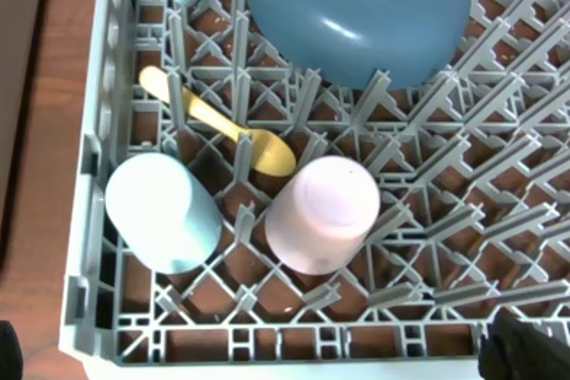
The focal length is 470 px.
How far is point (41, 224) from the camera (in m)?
0.394
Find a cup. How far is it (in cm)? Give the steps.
Location: (161, 206)
Edge pixels: (125, 239), (200, 185)
Span in pixels = sqrt((200 - 125)**2 + (239 - 185)**2) = 92 px
True span ~ 5.9 cm
Depth = focal length * true span / span in pixels = 470 * 5.9 / 92 = 30.1 cm
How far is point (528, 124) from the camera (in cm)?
43.0
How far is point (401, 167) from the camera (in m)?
0.416
